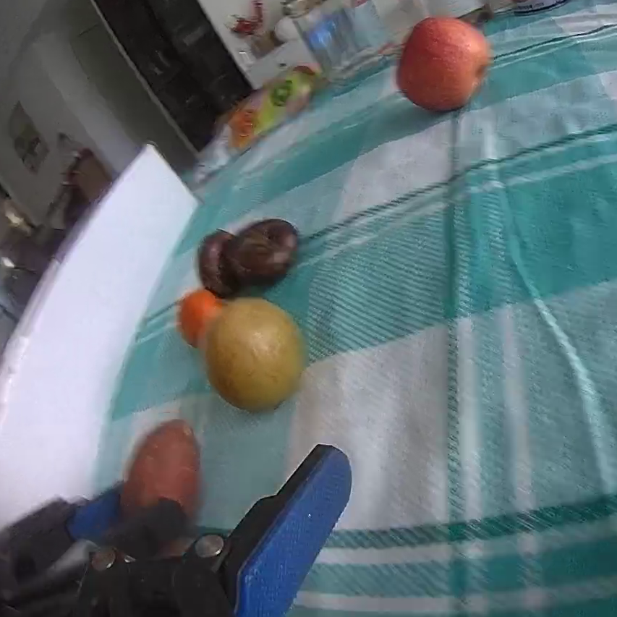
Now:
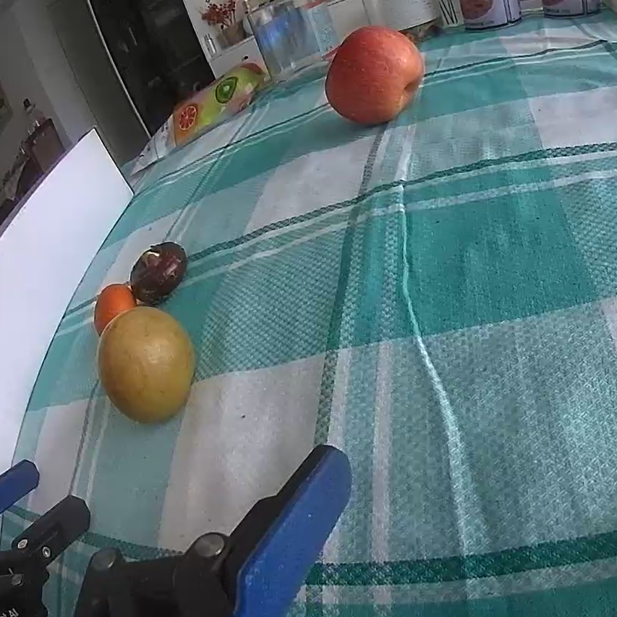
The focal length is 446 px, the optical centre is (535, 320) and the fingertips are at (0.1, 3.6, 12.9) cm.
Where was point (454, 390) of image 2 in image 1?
[579, 344]
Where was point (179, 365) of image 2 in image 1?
[290, 350]
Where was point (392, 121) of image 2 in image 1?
[465, 105]
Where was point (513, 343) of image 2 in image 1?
out of view
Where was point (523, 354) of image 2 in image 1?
out of view
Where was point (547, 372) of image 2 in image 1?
out of view
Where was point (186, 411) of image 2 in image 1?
[300, 394]
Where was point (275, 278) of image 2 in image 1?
[377, 260]
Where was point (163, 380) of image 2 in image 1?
[275, 365]
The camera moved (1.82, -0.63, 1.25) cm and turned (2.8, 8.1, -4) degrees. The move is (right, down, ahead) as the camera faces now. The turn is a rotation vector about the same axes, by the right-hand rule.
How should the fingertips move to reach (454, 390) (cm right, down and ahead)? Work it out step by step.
In image 1: (579, 344)
Lens distortion: small
Without the rotation = (579, 344) rotated by (-2.8, -8.1, 4) degrees = (513, 367)
Shift in x = 513 - 454 = 59 px
Pixels from centre = 513 - 535 = -22 px
Depth = (focal length * move right - pixels from centre * move ahead) / shift = (446 * 1.82 - (-22) * 1.25) / 59 = (811.72 - (-27.5)) / 59 = 839.22 / 59 = 14.2 cm
Right of the camera = (x - centre x) * depth / focal length = (454 - 535) * 14.2 / 446 = -2.6 cm
Down from the camera = (y - centre y) * depth / focal length = (390 - 320) * 14.2 / 446 = 2.2 cm
From the fingertips = (right, down, depth) - fingertips = (-2.6, 2.2, 14.2) - (0.1, 3.6, 12.9) = (-2.7, -1.4, 1.3) cm
Would the fingertips close on that exact spot? no
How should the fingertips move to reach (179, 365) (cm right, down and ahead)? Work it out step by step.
In image 1: (290, 350)
Lens distortion: too large to triangulate
Depth: about 13.6 cm
Right of the camera: about -14.3 cm
Down from the camera: about 1.8 cm
From the fingertips = (right, down, depth) - fingertips = (-14.3, 1.8, 13.6) - (0.1, 3.6, 12.9) = (-14.4, -1.8, 0.7) cm
Would the fingertips close on that exact spot? no
